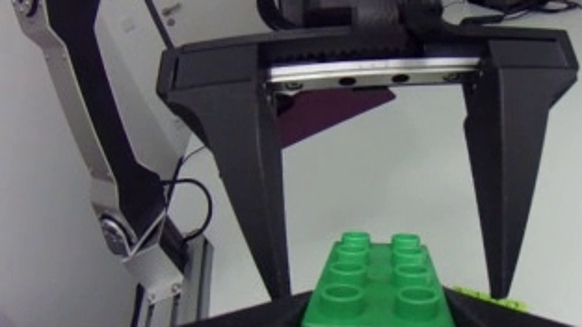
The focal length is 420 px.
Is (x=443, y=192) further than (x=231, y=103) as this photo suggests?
Yes

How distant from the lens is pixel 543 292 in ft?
0.97

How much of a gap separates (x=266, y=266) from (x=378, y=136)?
21.00 inches

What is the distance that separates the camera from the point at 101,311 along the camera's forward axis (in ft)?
5.48

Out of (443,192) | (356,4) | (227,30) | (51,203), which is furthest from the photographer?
(227,30)

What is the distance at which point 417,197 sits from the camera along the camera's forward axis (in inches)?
18.86

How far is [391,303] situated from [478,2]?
1.16 meters

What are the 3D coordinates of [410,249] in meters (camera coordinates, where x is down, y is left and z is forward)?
(0.027, -0.036, 0.124)

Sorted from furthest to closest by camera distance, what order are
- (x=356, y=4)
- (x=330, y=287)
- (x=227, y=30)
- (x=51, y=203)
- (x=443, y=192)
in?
1. (x=227, y=30)
2. (x=51, y=203)
3. (x=443, y=192)
4. (x=356, y=4)
5. (x=330, y=287)

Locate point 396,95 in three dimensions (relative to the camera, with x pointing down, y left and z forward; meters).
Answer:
(-0.124, -0.188, 0.742)

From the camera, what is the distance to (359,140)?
25.84 inches

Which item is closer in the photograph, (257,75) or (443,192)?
(257,75)

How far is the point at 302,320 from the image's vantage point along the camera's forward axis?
0.285 ft

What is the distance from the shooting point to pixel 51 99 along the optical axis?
6.070 ft

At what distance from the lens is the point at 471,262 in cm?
36.3

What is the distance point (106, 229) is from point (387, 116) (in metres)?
0.47

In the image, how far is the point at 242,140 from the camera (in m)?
0.13

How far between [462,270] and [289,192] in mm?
308

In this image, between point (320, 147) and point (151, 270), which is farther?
point (320, 147)

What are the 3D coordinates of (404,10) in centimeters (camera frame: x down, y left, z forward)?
(-5.1, -3.5, 13.0)

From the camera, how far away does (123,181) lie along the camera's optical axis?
0.43m

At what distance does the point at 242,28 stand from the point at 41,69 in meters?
1.43
